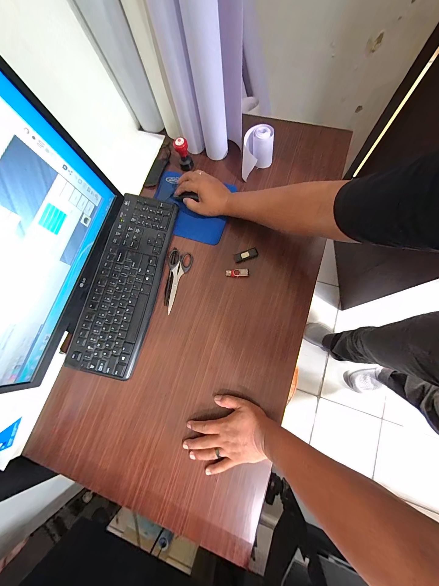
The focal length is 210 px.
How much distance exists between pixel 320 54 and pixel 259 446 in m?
1.121

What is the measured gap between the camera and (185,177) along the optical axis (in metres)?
0.529

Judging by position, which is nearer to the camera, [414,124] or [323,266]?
[414,124]

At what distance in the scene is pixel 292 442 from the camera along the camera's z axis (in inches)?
13.73

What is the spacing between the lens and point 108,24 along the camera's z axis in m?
0.418

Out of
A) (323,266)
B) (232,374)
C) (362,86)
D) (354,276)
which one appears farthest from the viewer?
(323,266)

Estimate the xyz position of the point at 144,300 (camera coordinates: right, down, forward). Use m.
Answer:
(-0.175, 0.017, 0.504)

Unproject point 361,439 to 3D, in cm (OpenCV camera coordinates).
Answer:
(70.5, 72.7, 106.5)

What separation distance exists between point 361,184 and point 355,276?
3.017ft

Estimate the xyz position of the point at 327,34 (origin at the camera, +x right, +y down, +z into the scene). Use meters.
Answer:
(0.305, -0.729, 0.606)

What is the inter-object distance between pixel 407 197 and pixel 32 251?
1.775ft

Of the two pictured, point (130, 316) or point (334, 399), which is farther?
point (334, 399)

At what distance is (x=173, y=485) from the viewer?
16.86 inches

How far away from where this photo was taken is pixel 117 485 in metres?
0.422

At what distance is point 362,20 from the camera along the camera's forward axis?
57.2cm

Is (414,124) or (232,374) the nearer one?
(232,374)

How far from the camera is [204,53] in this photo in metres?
0.403

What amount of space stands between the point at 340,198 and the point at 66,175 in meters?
0.452

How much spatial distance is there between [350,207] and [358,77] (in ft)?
2.663

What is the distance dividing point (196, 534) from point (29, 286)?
1.784 feet

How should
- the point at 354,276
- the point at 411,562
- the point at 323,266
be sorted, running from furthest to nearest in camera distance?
the point at 323,266 > the point at 354,276 > the point at 411,562

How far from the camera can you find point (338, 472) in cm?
28.4

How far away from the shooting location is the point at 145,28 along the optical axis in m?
0.407
